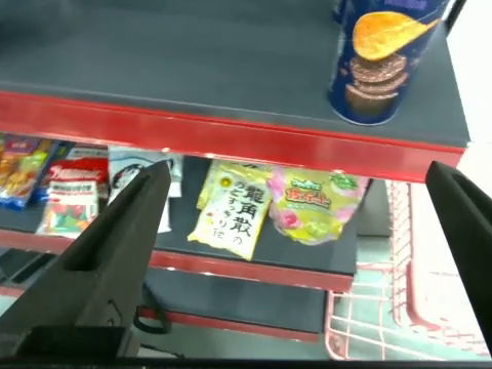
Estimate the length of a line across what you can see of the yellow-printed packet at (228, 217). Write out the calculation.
True span: about 17.2 cm
Edge pixels: (219, 247), (244, 171)
Apparent span = sqrt((244 - 219)^2 + (247 - 171)^2) = 80 px
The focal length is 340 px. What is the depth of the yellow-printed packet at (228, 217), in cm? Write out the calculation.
Distance = focal length * true span / apparent span = 340 * 17.2 / 80 = 73.1 cm
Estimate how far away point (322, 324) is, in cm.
98.9
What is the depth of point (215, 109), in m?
0.297
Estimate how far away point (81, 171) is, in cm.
70.1
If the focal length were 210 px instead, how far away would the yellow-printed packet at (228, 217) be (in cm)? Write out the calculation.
Distance = focal length * true span / apparent span = 210 * 17.2 / 80 = 45.1 cm
